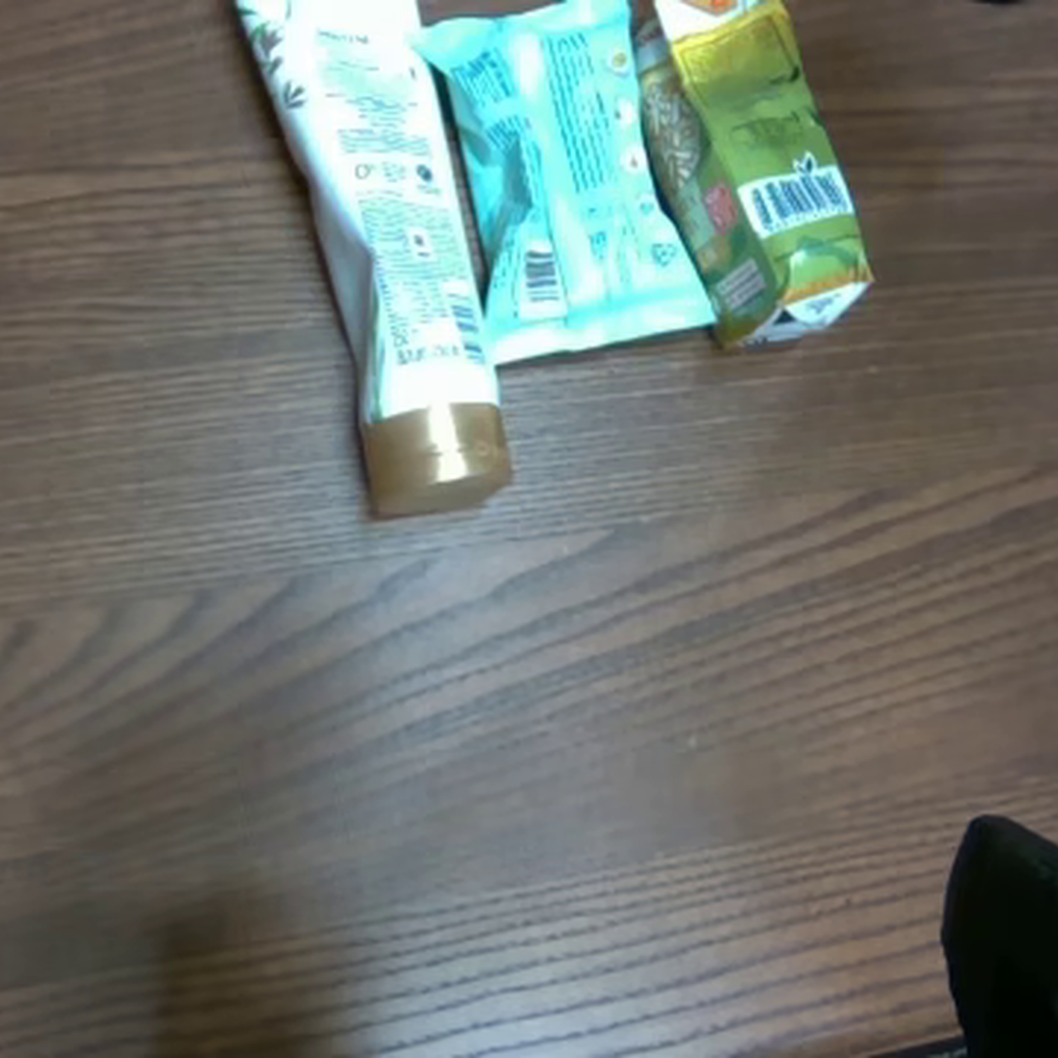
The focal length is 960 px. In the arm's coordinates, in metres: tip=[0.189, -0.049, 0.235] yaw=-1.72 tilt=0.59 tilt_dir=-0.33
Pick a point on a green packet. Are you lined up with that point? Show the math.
Green packet: pixel (756, 189)
Going straight down, the gripper lands at: (343, 708)
Gap right in the picture ≈ 0.131 m
Gap up in the picture ≈ 0.174 m
Picture right, in the arm's axes = (cos(yaw), sin(yaw)) = (cos(-1.72), sin(-1.72)) = (-0.149, -0.989)
Picture up, in the arm's axes = (-sin(yaw), cos(yaw)) = (0.989, -0.149)
Move = gap right * picture right + gap up * picture up = 0.131 * (-0.149, -0.989) + 0.174 * (0.989, -0.149) = (0.153, -0.155) m
New position = tip + move = (0.189, -0.049) + (0.153, -0.155) = (0.342, -0.204) m
Distance to move = sqrt(0.153^2 + (-0.155)^2) = 0.218 m
Lined up (within 0.02 m)? 0.218 >= 0.02, so no
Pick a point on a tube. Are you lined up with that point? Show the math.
Tube: pixel (345, 72)
Going straight down, the gripper lands at: (343, 708)
Gap right in the picture ≈ -0.006 m
Gap up in the picture ≈ 0.220 m
Picture right, in the arm's axes = (cos(yaw), sin(yaw)) = (cos(-1.72), sin(-1.72)) = (-0.149, -0.989)
Picture up, in the arm's axes = (-sin(yaw), cos(yaw)) = (0.989, -0.149)
Move = gap right * picture right + gap up * picture up = -0.006 * (-0.149, -0.989) + 0.220 * (0.989, -0.149) = (0.218, -0.027) m
New position = tip + move = (0.189, -0.049) + (0.218, -0.027) = (0.407, -0.076) m
Distance to move = sqrt(0.218^2 + (-0.027)^2) = 0.220 m
Lined up (within 0.02 m)? 0.220 >= 0.02, so no
